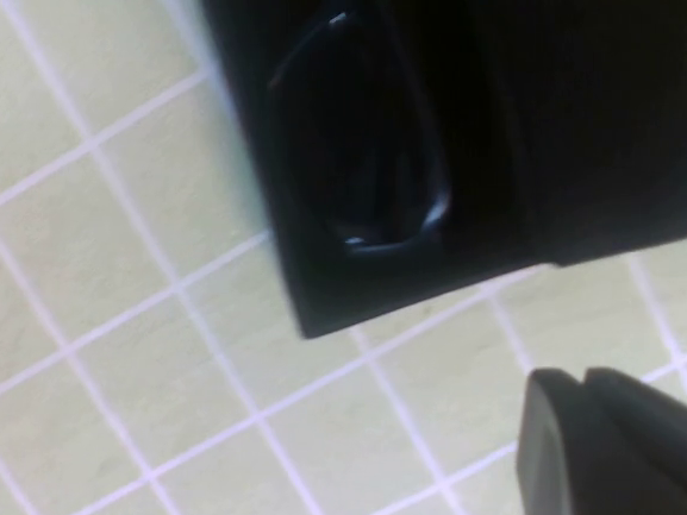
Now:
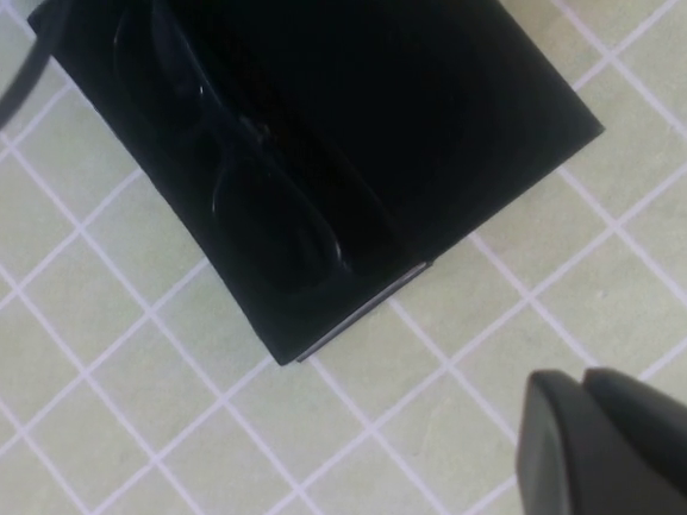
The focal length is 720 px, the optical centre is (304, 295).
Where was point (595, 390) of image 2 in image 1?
on the gripper
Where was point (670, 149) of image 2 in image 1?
out of view
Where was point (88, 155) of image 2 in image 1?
[120, 37]
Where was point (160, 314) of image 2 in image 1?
[190, 292]
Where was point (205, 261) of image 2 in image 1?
[269, 232]
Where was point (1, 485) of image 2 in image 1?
out of view
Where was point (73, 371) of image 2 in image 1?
[49, 345]
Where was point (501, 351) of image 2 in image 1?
hidden
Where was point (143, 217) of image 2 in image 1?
[190, 150]
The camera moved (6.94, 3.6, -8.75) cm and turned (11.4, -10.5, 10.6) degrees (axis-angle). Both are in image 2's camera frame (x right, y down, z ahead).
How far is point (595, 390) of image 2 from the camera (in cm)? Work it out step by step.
Match in image 1: it moves with the camera, so can't triangulate
Estimated depth ≈ 10.7 cm
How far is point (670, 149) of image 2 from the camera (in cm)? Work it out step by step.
Match in image 1: out of view, so can't triangulate
Estimated depth ≈ 25.9 cm
